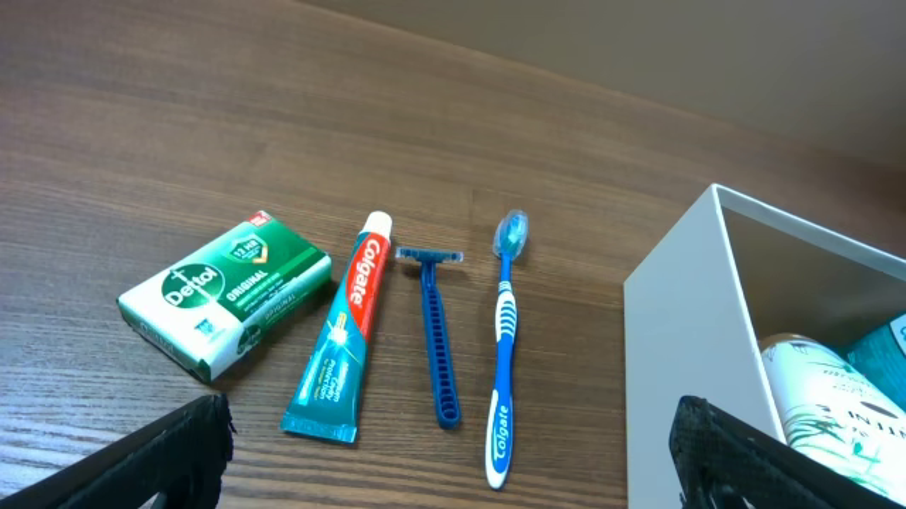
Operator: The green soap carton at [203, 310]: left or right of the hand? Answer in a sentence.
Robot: For alignment with the green soap carton at [203, 310], the direction of travel is left.
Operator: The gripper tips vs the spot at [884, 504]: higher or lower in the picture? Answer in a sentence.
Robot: The gripper tips are higher in the picture.
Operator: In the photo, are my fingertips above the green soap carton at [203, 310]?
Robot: No.
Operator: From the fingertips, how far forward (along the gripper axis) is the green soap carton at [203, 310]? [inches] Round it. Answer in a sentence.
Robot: Depth-wise, along the approach, the green soap carton at [203, 310] lies in front of the fingers by 4 in.
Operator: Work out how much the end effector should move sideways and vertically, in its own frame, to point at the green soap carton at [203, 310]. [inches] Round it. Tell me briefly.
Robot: You'd move 5 in to the left and 2 in down.
